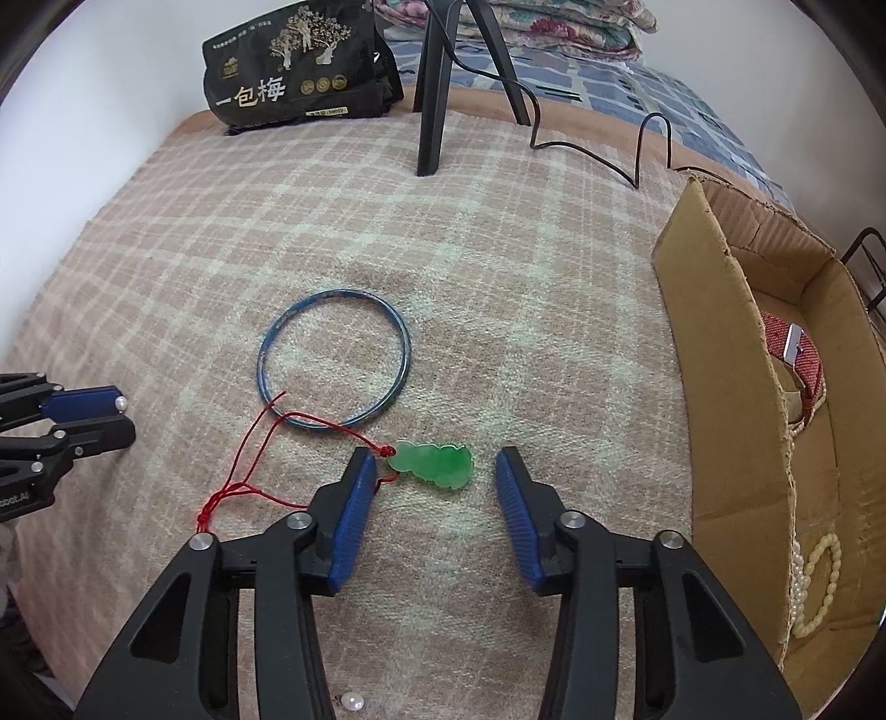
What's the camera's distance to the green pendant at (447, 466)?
Depth: 11.8 cm.
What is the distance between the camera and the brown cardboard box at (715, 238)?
About 9.4 cm.
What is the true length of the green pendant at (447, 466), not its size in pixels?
I'd put the green pendant at (447, 466) at 3.1 cm.
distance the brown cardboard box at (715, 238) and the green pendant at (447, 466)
That's roughly 13.9 cm.
